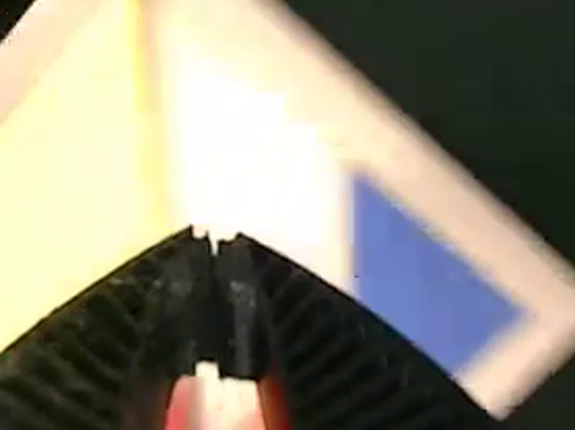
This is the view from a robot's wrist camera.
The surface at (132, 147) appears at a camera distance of 7.2 inches.
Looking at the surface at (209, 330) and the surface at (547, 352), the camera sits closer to the surface at (209, 330).
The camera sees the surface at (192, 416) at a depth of 7.9 inches.
